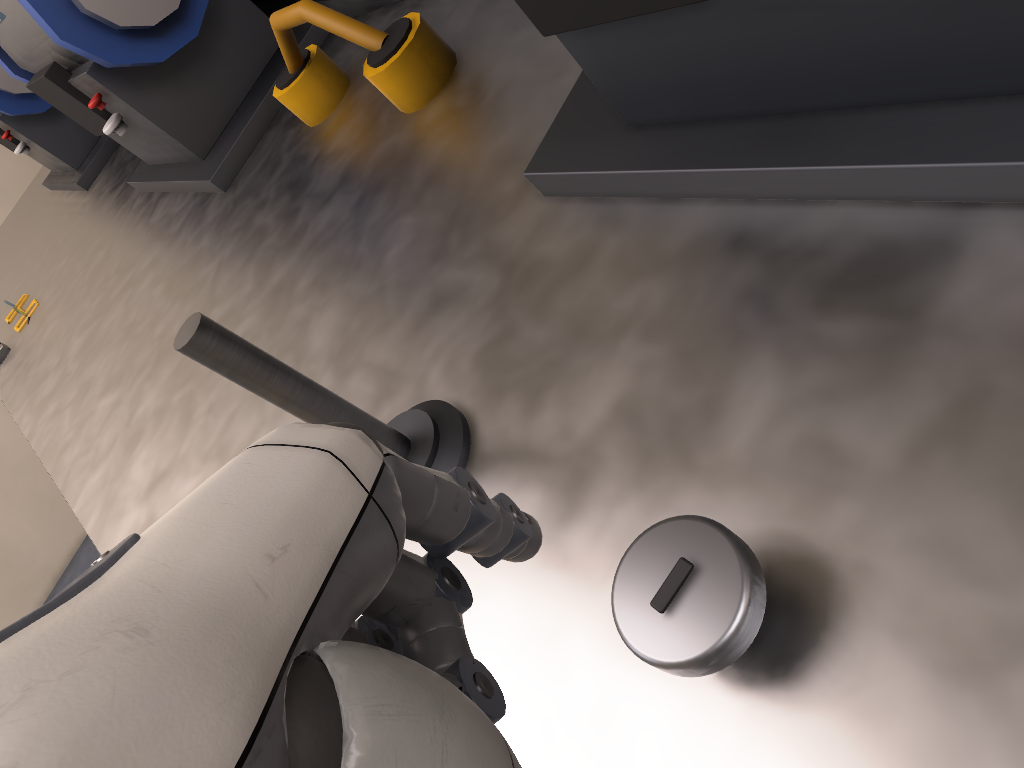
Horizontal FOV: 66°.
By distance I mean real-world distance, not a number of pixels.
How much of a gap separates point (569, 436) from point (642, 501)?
0.253 ft

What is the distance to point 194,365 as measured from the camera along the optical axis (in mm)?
957

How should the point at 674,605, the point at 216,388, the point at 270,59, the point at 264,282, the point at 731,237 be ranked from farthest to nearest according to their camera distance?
1. the point at 270,59
2. the point at 264,282
3. the point at 216,388
4. the point at 731,237
5. the point at 674,605

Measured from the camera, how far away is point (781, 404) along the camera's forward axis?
1.346 feet

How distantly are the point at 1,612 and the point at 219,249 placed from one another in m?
2.91

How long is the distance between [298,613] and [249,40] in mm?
1379

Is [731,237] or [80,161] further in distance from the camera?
[80,161]

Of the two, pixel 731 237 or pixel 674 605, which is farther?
pixel 731 237

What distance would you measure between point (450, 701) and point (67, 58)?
1.41m

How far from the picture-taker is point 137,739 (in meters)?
0.07

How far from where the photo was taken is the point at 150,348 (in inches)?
42.94

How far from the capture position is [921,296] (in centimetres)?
38.9

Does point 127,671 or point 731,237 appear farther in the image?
point 731,237

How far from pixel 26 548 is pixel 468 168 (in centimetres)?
326.2

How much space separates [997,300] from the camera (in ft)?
1.19

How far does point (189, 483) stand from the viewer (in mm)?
811

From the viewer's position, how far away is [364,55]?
110.7cm

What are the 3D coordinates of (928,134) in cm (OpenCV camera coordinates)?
(21.0, -12.6, 39.6)

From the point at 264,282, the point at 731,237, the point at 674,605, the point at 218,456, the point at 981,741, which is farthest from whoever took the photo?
the point at 264,282

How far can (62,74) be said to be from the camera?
4.057ft

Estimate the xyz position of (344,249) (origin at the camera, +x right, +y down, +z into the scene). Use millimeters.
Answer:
(-180, -144, 842)

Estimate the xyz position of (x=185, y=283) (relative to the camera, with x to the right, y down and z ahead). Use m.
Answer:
(-0.470, -0.145, 1.129)

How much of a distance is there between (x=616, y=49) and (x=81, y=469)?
2.937ft
